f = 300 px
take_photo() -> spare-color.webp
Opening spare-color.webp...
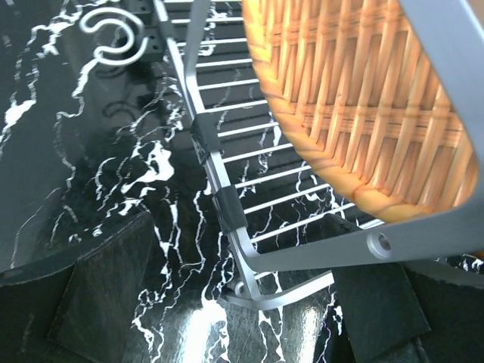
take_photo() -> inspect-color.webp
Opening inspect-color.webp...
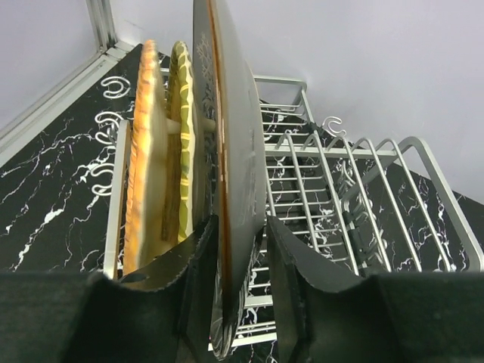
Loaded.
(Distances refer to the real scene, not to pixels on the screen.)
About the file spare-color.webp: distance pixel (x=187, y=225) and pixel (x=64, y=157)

0.120 meters.

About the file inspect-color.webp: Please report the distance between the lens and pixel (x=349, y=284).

0.068 meters.

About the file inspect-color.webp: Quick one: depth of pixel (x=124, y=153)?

0.223 meters.

